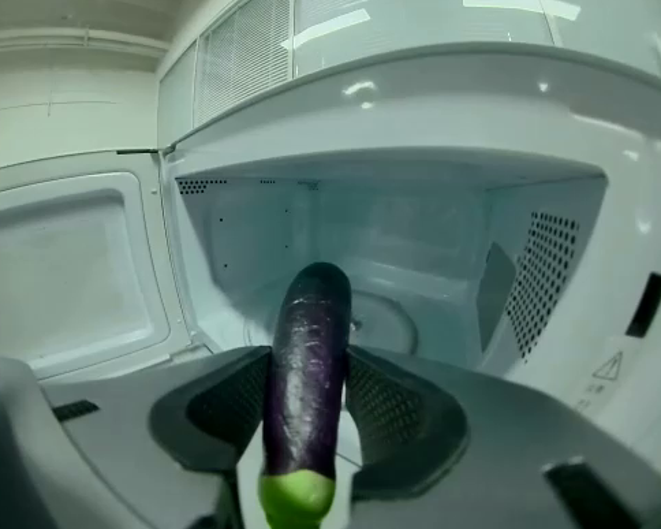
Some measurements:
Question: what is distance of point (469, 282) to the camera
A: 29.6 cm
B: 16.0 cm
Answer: A

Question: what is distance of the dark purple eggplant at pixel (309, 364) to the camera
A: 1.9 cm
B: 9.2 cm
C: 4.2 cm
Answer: B

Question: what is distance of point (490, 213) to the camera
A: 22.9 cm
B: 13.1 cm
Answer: A

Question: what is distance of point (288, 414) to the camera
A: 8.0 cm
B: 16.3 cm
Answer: A

